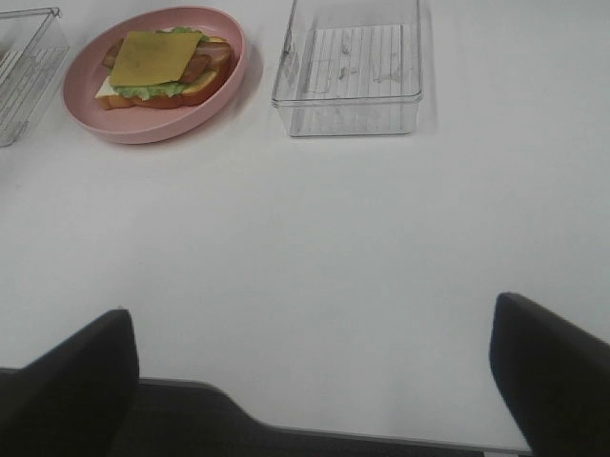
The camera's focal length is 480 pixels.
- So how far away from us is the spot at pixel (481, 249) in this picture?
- 365 millimeters.
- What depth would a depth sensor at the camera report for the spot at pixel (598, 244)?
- 354 millimeters.
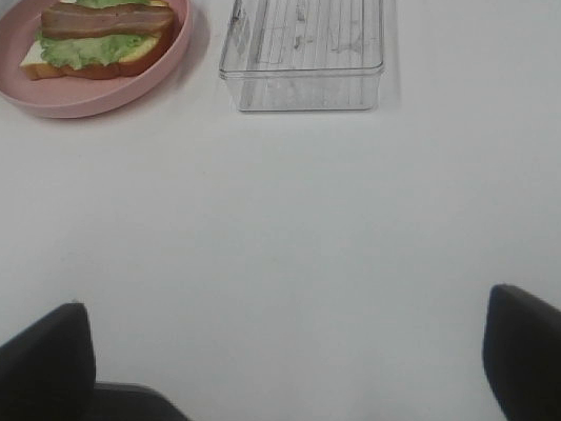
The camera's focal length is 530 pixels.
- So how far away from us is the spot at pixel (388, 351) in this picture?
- 334 millimeters.
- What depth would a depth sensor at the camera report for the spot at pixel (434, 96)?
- 444 millimeters.
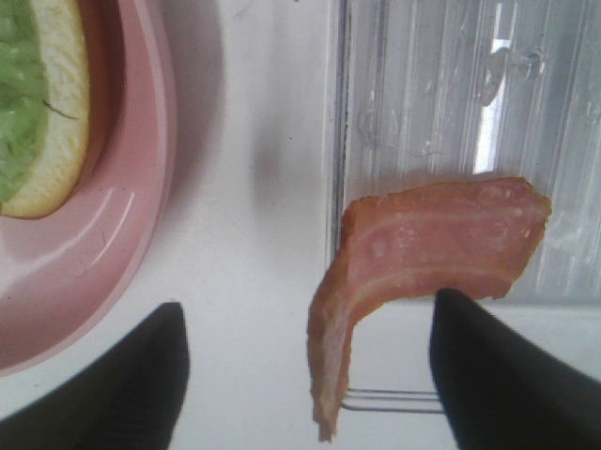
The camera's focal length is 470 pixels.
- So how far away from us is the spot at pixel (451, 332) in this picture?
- 106 millimeters.
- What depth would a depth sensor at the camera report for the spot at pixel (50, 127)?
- 143 millimeters.
